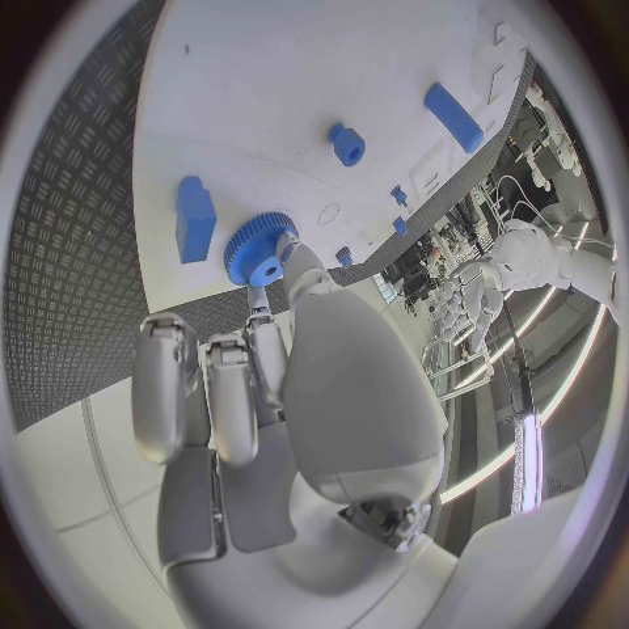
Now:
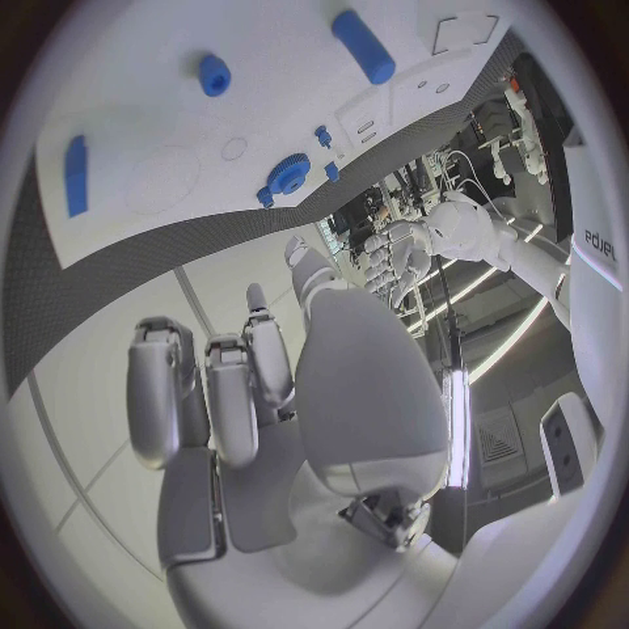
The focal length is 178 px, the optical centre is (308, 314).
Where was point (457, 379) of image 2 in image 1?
[530, 423]
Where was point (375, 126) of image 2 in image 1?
[438, 177]
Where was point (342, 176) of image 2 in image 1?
[408, 228]
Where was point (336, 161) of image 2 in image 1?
[403, 215]
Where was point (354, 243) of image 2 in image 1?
[409, 290]
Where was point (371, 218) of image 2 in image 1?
[424, 262]
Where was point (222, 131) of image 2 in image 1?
[323, 197]
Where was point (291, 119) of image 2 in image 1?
[377, 183]
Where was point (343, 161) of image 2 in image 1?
[410, 214]
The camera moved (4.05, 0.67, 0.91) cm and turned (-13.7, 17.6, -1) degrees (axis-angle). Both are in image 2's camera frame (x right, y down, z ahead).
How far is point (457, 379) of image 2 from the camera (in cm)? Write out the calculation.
Same point in image 1: (530, 423)
Lens distortion: too large to triangulate
Estimated depth ≈ 54.9 cm
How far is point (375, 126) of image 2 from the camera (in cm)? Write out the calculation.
Same point in image 1: (438, 177)
Lens distortion: too large to triangulate
Estimated depth ≈ 18.8 cm
